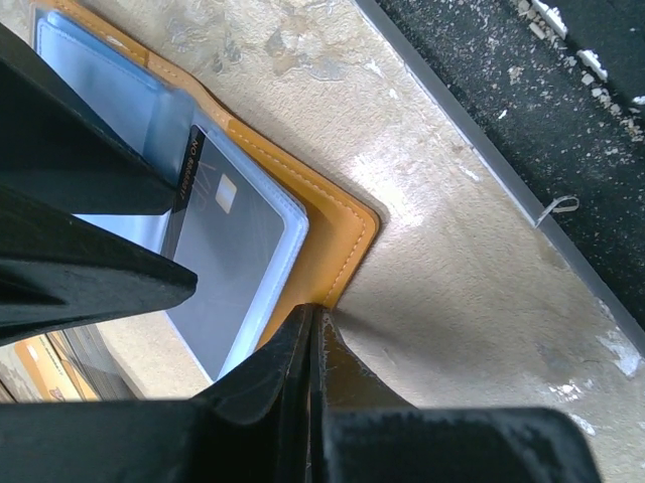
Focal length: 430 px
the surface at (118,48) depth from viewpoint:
161 millimeters.
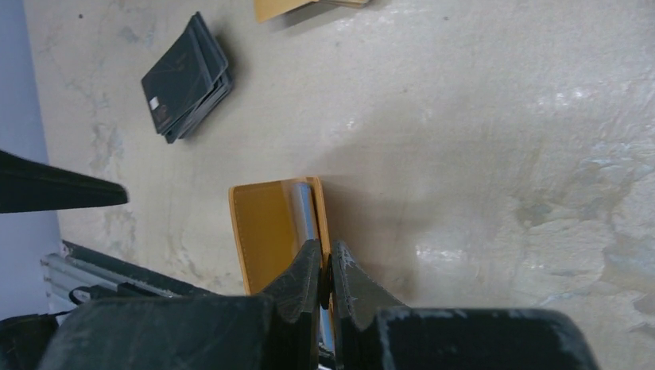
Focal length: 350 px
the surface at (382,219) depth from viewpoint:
220 millimeters.
